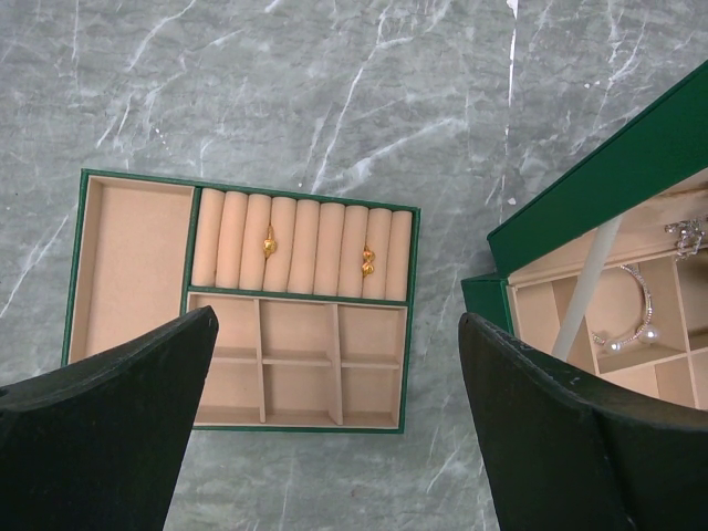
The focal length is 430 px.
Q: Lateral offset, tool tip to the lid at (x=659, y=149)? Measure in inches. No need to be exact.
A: 5 in to the right, approximately.
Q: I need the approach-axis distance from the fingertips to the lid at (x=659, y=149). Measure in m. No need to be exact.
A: Roughly 0.05 m.
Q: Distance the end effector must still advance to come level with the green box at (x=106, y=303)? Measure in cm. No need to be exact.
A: About 8 cm.
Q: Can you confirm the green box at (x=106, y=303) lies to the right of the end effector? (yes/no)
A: No
